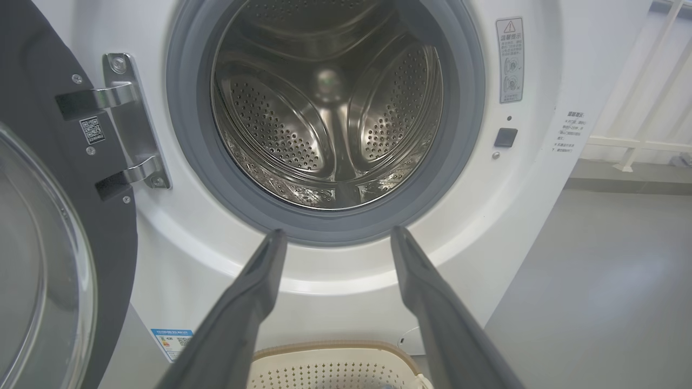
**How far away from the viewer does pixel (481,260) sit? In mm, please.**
372 millimeters

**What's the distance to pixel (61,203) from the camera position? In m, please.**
0.182 meters

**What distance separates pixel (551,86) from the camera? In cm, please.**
26.2 centimeters

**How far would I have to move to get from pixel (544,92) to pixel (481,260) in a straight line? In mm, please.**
226 millimeters

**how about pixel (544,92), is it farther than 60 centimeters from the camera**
no

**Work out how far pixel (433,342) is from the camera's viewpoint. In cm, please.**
6.8 centimeters

